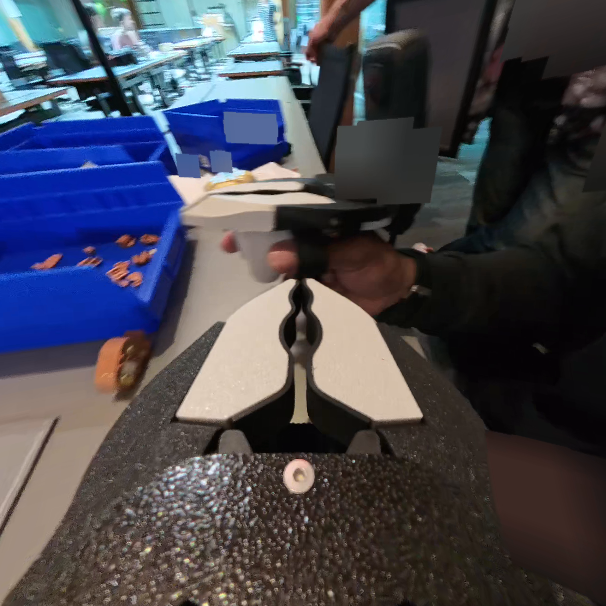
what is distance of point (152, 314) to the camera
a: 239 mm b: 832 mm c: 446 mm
a: 239 mm
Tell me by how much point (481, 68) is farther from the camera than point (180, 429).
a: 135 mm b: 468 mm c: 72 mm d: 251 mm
b: 468 mm
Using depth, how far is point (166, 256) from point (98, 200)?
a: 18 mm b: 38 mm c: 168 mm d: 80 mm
c: 168 mm
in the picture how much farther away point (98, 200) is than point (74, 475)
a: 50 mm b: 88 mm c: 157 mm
c: 157 mm
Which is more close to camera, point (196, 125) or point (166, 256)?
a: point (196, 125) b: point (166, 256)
b: point (166, 256)
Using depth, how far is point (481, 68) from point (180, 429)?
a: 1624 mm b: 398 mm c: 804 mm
c: 804 mm
